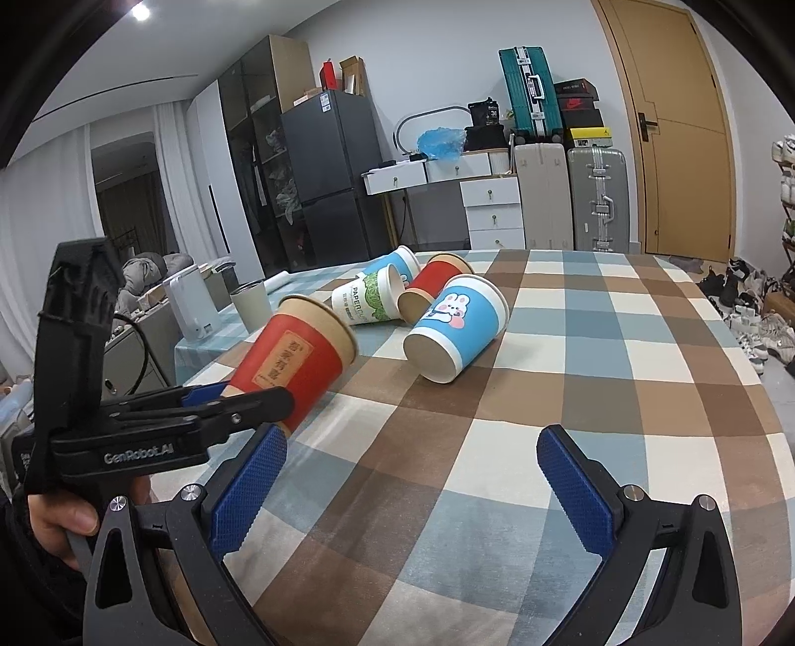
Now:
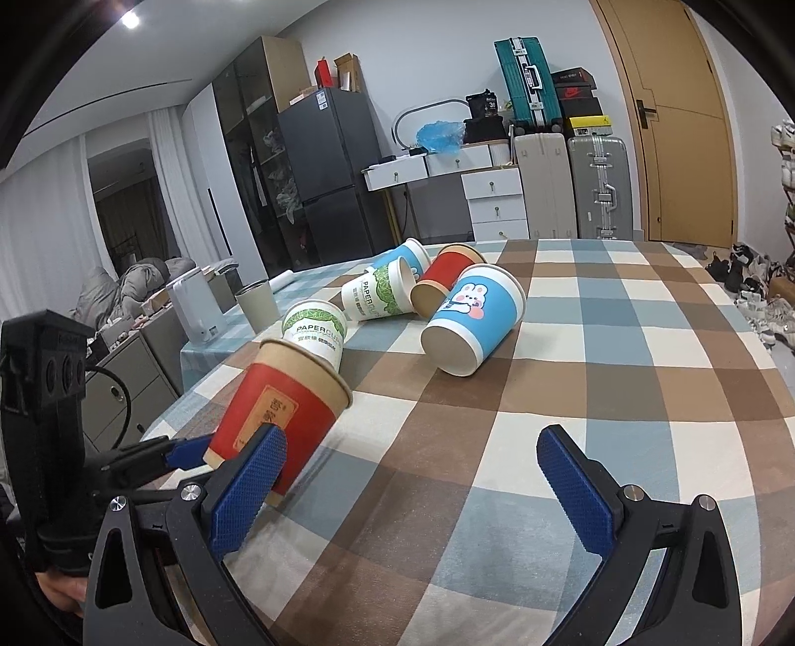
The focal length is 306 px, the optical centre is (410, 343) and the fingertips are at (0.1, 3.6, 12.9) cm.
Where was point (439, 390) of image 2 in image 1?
[420, 396]
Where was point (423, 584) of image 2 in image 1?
[390, 579]
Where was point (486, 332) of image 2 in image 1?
[467, 341]
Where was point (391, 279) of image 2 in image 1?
[380, 285]
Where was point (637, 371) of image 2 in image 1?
[616, 384]
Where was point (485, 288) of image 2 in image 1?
[467, 299]
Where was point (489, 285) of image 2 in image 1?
[472, 295]
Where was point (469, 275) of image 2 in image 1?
[453, 284]
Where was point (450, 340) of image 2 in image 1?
[431, 348]
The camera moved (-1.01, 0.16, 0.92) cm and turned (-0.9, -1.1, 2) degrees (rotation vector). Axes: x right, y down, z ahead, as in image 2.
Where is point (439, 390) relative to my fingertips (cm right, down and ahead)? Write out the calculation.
Match in image 1: (420, 396)
Lens distortion: too large to triangulate
Depth: about 25.0 cm
Right of the camera = (x - centre x) * depth / focal length = (439 - 410) * 25.0 / 306 = 2.4 cm
Down from the camera = (y - centre y) * depth / focal length = (390 - 343) * 25.0 / 306 = 3.8 cm
Offset = (right, down, depth) - fingertips = (2.4, 3.8, 25.0) - (0.1, 3.6, 12.9) = (2.3, 0.2, 12.1) cm
Between the fingers? no
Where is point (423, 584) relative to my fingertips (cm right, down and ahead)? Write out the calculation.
Match in image 1: (390, 579)
Lens distortion: too large to triangulate
Depth: about 12.0 cm
Right of the camera: about 0.6 cm
Down from the camera: about 12.3 cm
Offset = (right, down, depth) - fingertips = (0.6, 12.3, 12.0) - (0.1, 3.6, 12.9) = (0.5, 8.7, -0.9) cm
Between the fingers? no
